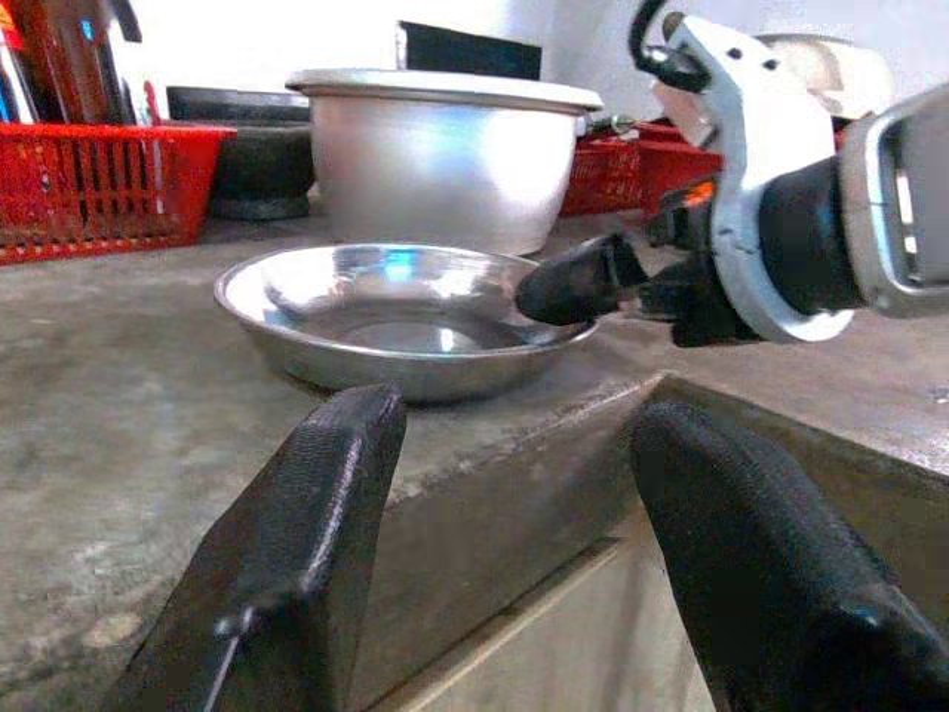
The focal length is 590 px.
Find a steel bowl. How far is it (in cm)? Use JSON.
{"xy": [430, 156], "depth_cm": 39.7}
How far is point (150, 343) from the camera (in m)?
0.273
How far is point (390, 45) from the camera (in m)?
0.760
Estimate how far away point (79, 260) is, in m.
0.399
